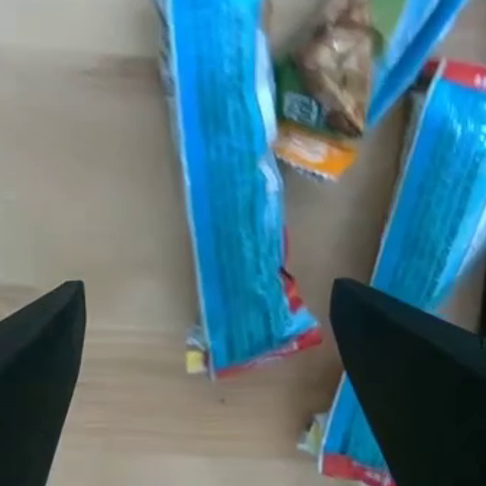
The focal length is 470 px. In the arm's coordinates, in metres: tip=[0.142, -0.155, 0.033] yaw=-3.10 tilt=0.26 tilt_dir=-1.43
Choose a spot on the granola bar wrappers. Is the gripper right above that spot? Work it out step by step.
Granola bar wrappers: pixel (230, 184)
Spot straight below the gripper: (216, 285)
Error right in the picture: about 0.003 m
Error up in the picture: about 0.027 m
Picture right, in the arm's axes = (cos(yaw), sin(yaw)) = (cos(-3.10), sin(-3.10)) = (-0.999, -0.042)
Picture up, in the arm's axes = (-sin(yaw), cos(yaw)) = (0.042, -0.999)
Move = error right * picture right + error up * picture up = 0.003 * (-0.999, -0.042) + 0.027 * (0.042, -0.999) = (-0.002, -0.027) m
Goal = tip + move = (0.142, -0.155) + (-0.002, -0.027) = (0.140, -0.182) m
Distance to move = sqrt((-0.002)^2 + (-0.027)^2) = 0.027 m
Lined up (within 0.02 m)? 0.027 >= 0.02, so no
